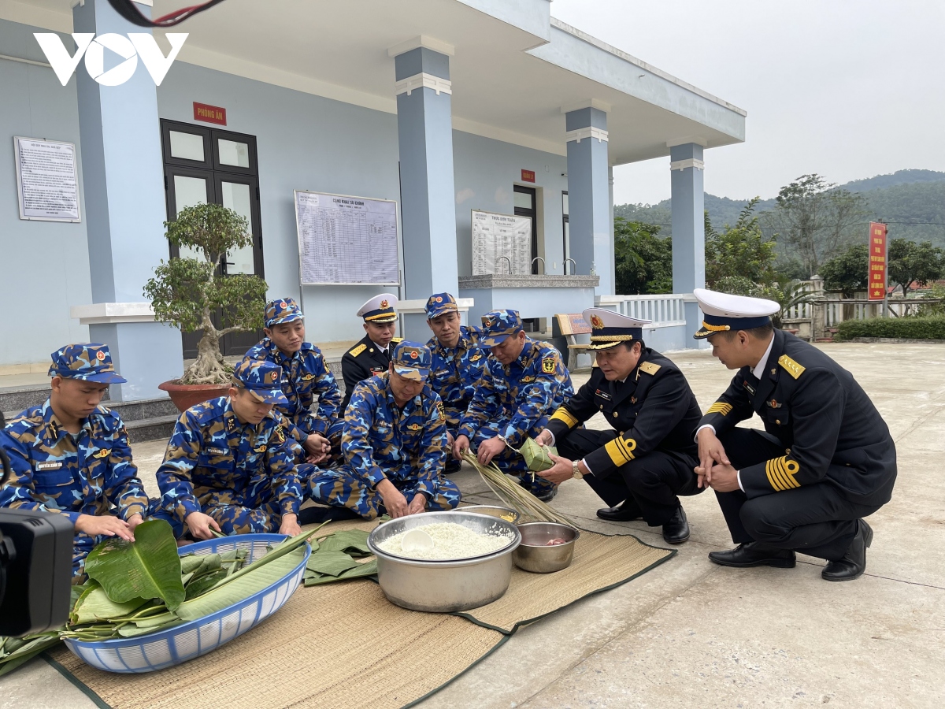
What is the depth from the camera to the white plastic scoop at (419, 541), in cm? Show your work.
Edges: (400, 543), (433, 542)
Actual size parallel to the image plane ≈ 12.2 cm
Size in the image = √((433 - 400)² + (543 - 542)²) = 33 px
Focal length ≈ 670 px
Depth = focal length · actual size / size in the image = 670 · 12.2 / 33 = 247.7 cm
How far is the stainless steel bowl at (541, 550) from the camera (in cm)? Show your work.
Edges: (513, 552), (573, 552)
Actual size parallel to the image plane ≈ 24.7 cm
Size in the image = 573 - 513 = 60 px
Depth = focal length · actual size / size in the image = 670 · 24.7 / 60 = 275.8 cm
